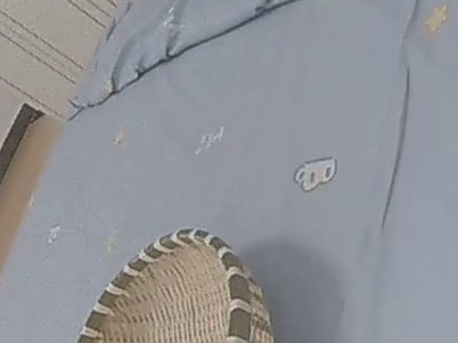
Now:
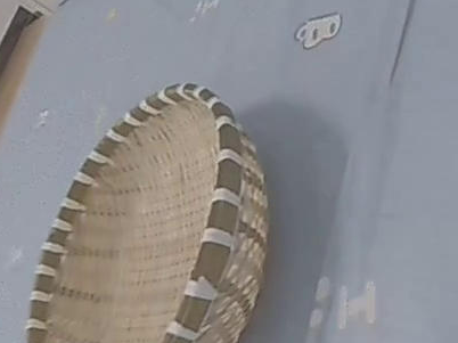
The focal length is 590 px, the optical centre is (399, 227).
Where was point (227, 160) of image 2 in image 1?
[237, 308]
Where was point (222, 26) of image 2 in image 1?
[226, 161]
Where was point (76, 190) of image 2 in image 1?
[94, 319]
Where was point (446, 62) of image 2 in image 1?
[430, 212]
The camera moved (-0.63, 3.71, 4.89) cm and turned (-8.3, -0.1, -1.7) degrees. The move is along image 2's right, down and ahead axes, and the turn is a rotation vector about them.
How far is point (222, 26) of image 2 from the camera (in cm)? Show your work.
Same point in image 1: (226, 161)
Lens distortion: too large to triangulate
Depth ≈ 59.1 cm
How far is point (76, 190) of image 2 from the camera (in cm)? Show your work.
Same point in image 1: (94, 319)
Lens distortion: too large to triangulate
Depth ≈ 49.8 cm
